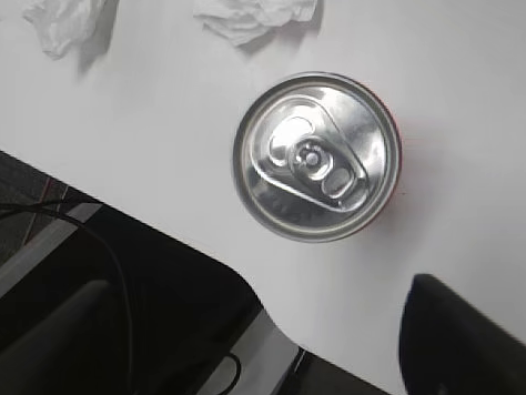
How wide must the gripper open to fit around the can in millimetres? Reply in plain English.
=> Around 53 millimeters across.
What's the depth of the can in this frame in millimetres? Reply in plain English.
=> Its depth is about 172 millimeters.
